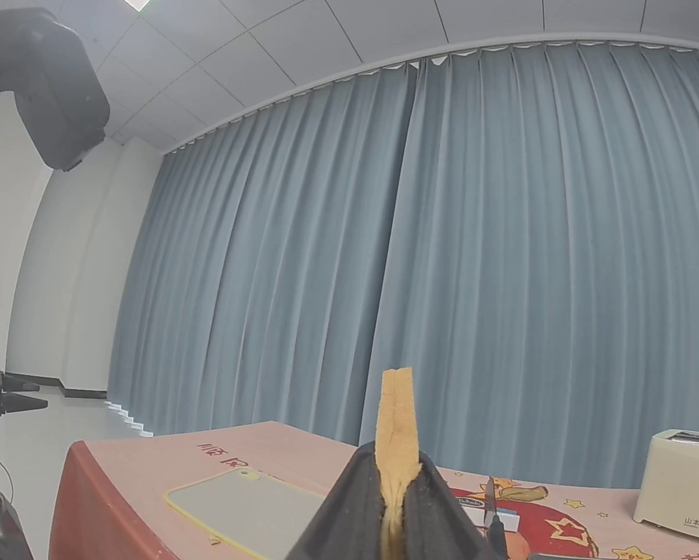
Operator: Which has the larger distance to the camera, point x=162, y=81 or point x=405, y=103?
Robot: Point x=162, y=81.
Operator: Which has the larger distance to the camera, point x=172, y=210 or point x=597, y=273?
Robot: Point x=172, y=210.
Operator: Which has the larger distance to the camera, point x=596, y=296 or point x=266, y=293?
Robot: Point x=266, y=293.
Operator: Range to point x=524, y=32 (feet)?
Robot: About 4.3 feet.
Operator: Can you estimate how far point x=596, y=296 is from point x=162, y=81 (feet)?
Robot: About 10.9 feet.
